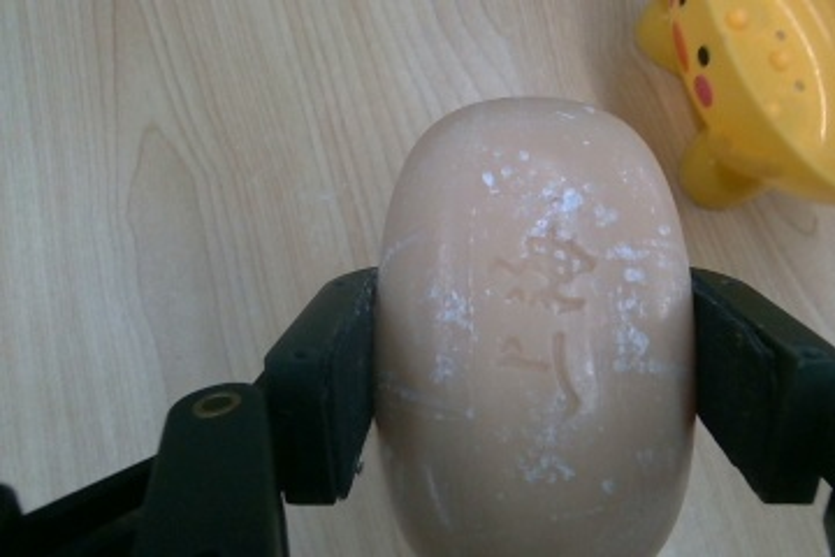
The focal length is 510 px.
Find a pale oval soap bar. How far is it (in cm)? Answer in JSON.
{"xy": [534, 309], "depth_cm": 7.4}
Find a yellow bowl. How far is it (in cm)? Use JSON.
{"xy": [824, 77], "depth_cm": 16.6}
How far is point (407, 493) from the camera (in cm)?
7.6
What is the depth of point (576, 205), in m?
0.079
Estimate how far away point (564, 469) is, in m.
0.071
